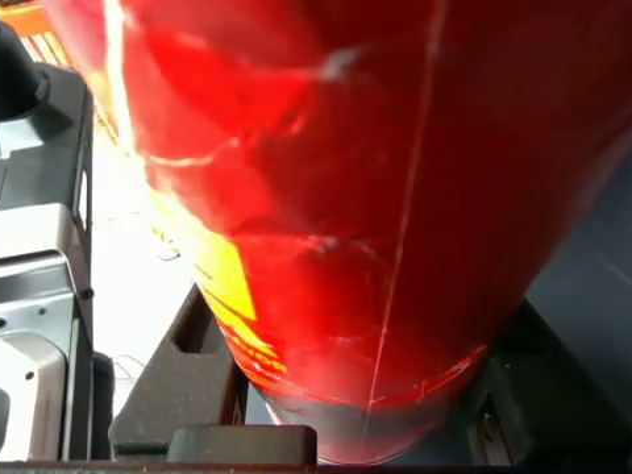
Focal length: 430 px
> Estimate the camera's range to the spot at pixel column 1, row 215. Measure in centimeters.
That's 36.3 cm.
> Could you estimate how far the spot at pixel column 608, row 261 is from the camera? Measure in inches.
Approximately 8.1 in.
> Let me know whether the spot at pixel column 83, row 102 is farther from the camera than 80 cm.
No.
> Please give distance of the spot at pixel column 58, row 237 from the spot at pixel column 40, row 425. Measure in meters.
About 0.145 m apart.
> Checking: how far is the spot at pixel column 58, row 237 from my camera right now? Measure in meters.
It's about 0.353 m away.
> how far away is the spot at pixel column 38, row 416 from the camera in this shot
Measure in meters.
0.288 m from the camera.
